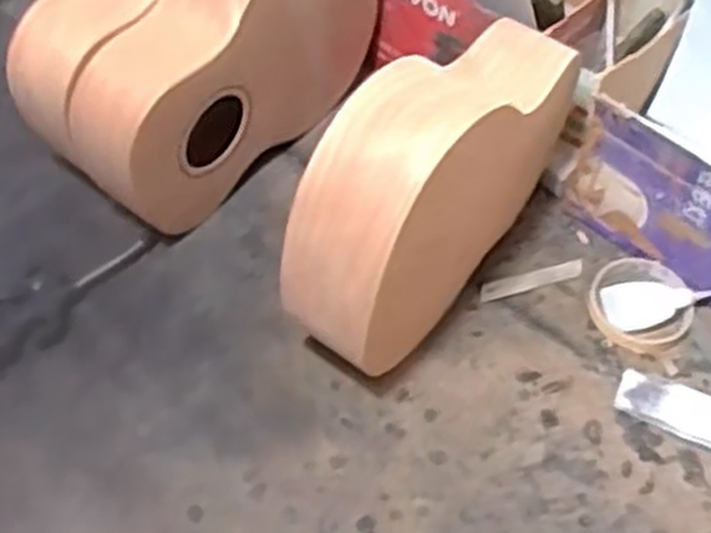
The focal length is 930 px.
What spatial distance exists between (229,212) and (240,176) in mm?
36

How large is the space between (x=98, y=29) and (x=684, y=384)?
0.533 meters

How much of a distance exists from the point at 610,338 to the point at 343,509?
26.2 cm

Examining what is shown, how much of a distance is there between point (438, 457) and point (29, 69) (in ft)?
1.413

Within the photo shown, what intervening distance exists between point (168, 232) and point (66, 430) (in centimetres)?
18.5

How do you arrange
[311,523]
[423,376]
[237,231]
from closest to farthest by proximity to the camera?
[311,523]
[423,376]
[237,231]

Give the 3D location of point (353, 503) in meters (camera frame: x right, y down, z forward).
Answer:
(-0.002, 0.171, 0.677)

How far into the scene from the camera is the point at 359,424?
720mm

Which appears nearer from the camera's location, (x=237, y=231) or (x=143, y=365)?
(x=143, y=365)

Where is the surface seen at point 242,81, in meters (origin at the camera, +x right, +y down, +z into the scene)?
(-0.090, -0.147, 0.734)

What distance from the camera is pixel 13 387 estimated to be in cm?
71.7

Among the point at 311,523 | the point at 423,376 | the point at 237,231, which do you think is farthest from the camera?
the point at 237,231

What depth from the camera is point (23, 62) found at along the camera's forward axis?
713 millimetres

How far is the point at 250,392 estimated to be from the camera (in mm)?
733

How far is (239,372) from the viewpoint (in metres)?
0.742

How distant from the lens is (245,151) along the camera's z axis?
0.805 metres

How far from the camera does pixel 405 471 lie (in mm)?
696

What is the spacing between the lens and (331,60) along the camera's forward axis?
800 millimetres

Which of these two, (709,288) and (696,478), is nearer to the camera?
(696,478)

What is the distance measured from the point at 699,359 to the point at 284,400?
334 mm

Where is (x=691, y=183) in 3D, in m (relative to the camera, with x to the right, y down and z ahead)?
(0.257, -0.063, 0.711)

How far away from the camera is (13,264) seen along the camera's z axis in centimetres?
79.6
